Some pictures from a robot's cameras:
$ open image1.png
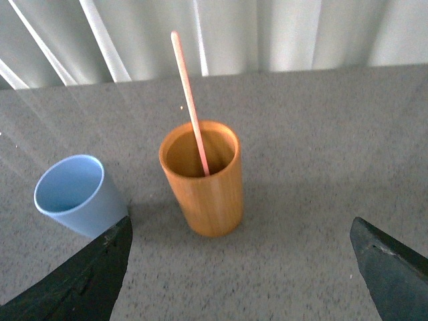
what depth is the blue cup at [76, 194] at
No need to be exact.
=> I'd estimate 337 millimetres.
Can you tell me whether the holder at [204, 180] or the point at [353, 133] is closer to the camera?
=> Should be the holder at [204, 180].
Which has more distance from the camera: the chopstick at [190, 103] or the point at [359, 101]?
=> It's the point at [359, 101].
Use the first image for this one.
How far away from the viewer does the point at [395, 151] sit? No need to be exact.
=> 384 millimetres from the camera.
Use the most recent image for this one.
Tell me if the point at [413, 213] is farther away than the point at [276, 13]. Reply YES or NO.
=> NO
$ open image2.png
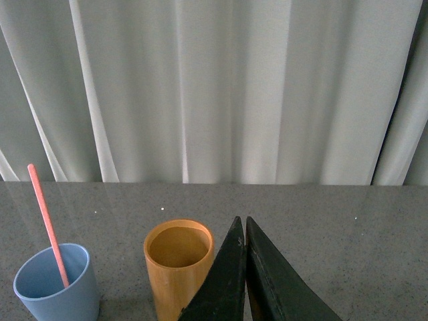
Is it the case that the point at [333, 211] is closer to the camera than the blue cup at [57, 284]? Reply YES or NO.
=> NO
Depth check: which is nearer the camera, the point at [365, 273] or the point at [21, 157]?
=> The point at [365, 273] is nearer.
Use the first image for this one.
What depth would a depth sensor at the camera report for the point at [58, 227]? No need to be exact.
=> Depth: 378 millimetres.
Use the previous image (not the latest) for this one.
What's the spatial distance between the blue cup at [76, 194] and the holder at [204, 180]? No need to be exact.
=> ~194 millimetres
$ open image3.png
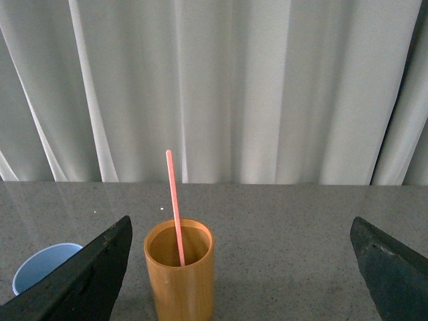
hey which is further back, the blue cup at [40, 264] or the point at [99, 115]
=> My answer is the point at [99, 115].
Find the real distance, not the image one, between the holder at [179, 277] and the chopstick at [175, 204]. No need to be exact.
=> ~87 millimetres
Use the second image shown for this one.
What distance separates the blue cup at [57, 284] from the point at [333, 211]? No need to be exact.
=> I'd say 497 millimetres.
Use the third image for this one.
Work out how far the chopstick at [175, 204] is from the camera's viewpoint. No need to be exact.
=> Roughly 332 millimetres from the viewpoint.
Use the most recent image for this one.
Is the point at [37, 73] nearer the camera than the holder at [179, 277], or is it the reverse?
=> The closer one is the holder at [179, 277].
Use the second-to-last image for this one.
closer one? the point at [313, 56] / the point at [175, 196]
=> The point at [313, 56], I think.
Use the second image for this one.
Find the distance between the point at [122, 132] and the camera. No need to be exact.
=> Around 585 millimetres.
